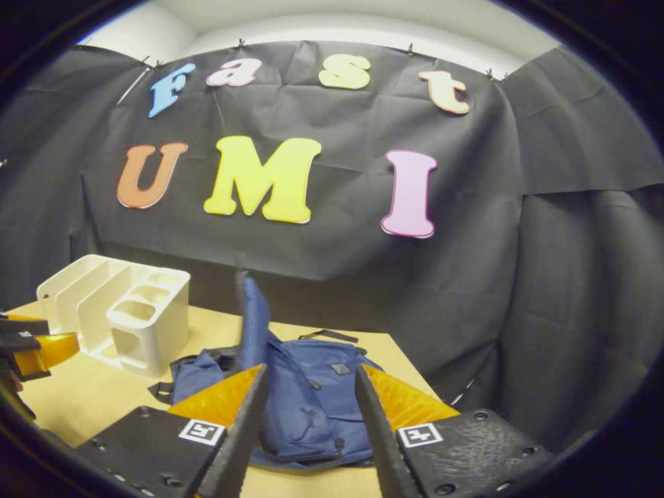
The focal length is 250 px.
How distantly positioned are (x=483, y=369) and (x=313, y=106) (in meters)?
1.170

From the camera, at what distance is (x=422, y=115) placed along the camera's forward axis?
71.1cm

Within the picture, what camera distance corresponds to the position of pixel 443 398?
70.0 cm

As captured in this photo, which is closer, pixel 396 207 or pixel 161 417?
pixel 161 417

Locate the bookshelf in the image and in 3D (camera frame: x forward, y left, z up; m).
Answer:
[122, 312], at (0.315, 0.376, -0.116)

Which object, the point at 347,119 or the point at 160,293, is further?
the point at 347,119

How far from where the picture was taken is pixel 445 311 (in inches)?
28.12

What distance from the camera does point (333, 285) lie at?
0.725 metres

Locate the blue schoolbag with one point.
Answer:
(302, 400)

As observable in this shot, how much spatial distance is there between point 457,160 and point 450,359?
2.398 ft

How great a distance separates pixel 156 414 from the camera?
49 millimetres

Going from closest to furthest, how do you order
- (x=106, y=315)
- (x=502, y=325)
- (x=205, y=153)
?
(x=106, y=315) < (x=502, y=325) < (x=205, y=153)

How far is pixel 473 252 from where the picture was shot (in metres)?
0.690

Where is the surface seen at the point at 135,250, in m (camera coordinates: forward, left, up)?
(0.702, 0.710, 0.021)

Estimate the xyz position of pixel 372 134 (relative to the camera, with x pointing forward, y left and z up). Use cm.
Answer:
(73.1, -13.6, 42.8)

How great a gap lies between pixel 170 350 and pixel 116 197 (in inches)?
29.91

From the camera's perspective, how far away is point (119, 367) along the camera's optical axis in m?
0.288

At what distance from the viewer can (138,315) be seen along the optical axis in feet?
1.158

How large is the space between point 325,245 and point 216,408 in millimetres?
651
